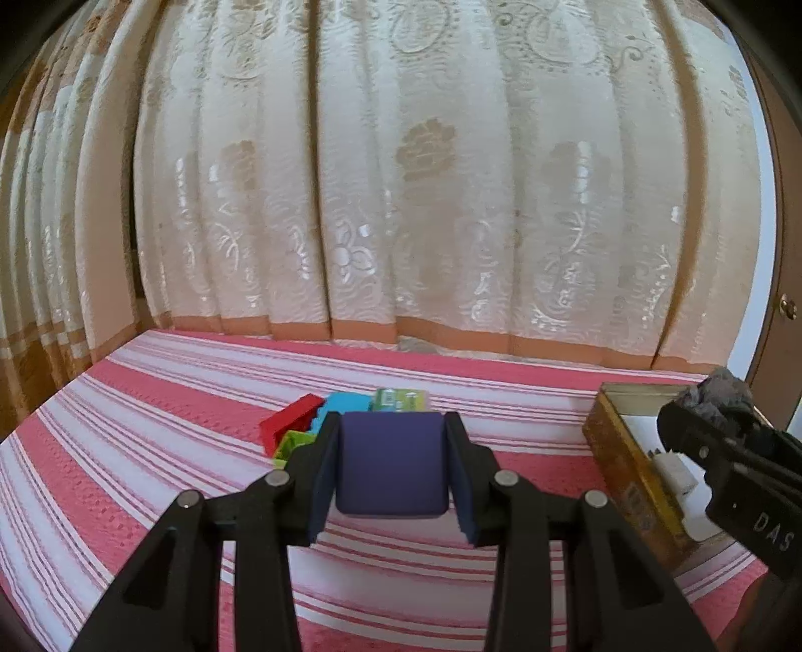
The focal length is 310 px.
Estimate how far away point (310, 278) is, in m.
0.384
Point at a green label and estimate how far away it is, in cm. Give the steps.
Pixel: (401, 400)
Opposite edges: (371, 400), (427, 400)
Apparent size = 427 - 371 = 56 px
Physical size ≈ 5.1 cm
Distance from the camera = focal length × physical size / apparent size = 310 × 5.1 / 56 = 28.2 cm
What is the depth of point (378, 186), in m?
0.327
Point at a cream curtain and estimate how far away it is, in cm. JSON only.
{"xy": [401, 201], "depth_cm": 36.3}
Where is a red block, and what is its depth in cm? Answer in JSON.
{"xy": [291, 419], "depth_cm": 22.9}
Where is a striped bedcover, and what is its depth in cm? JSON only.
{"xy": [151, 427], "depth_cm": 23.6}
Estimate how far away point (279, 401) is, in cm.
30.3
